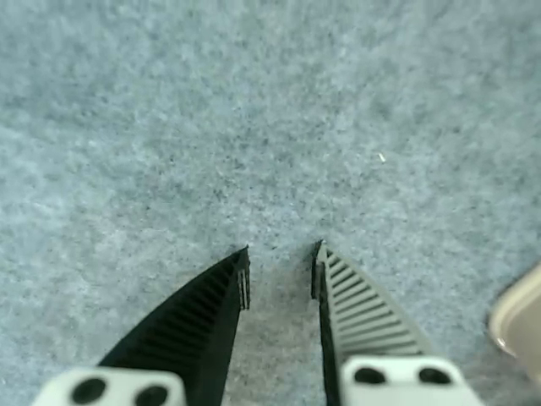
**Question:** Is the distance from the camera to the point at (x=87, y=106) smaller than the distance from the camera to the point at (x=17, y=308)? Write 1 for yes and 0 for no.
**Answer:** 1

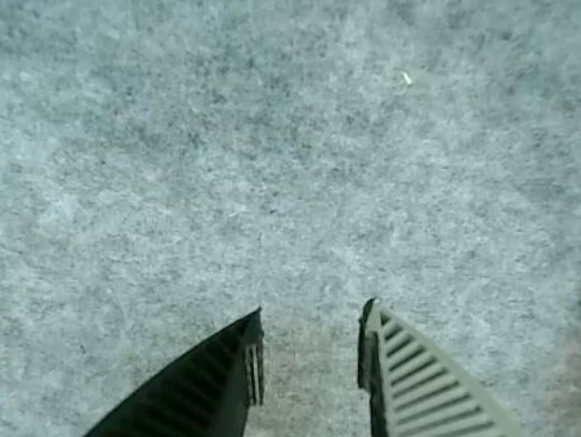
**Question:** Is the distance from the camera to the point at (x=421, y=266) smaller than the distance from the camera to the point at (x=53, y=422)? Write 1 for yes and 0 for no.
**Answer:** 1

